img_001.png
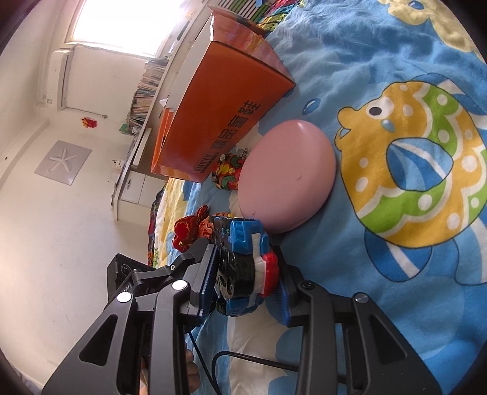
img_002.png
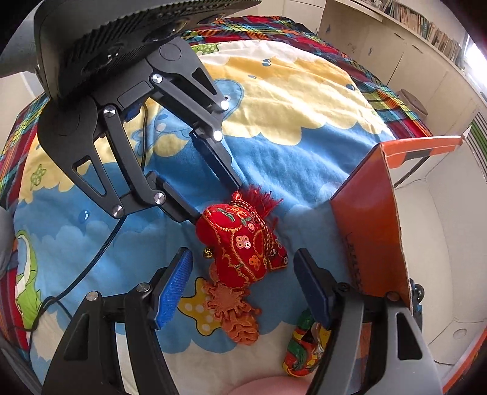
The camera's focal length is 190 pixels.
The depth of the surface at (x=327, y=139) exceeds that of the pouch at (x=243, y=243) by 78mm.
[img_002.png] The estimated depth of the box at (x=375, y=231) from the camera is 84mm.
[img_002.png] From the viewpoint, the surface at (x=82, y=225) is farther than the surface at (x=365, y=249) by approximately 49mm.
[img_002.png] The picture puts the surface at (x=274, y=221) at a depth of 150mm.
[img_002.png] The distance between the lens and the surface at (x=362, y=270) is 102mm.
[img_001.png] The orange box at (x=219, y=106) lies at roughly 166mm from the camera.
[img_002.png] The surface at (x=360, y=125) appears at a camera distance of 188mm.
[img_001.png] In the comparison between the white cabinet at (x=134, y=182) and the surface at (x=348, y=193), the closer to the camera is the surface at (x=348, y=193).
